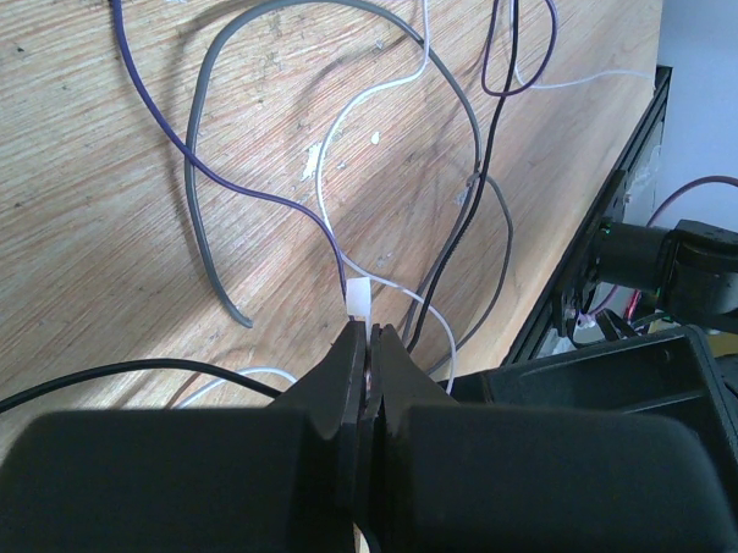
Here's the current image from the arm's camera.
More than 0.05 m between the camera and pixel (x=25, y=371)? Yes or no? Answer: yes
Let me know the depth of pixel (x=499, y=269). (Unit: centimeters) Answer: Pixel (x=499, y=269) sits 33.0 cm from the camera.
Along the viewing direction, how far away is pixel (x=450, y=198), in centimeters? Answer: Along the camera's viewing axis, pixel (x=450, y=198) is 25.4 cm out.
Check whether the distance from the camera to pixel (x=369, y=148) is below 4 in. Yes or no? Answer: no
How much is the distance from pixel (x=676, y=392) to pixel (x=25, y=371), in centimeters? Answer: The direct distance between pixel (x=676, y=392) and pixel (x=25, y=371) works out to 20.6 cm.
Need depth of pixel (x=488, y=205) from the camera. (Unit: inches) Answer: Pixel (x=488, y=205) lies at roughly 11.5 in from the camera.
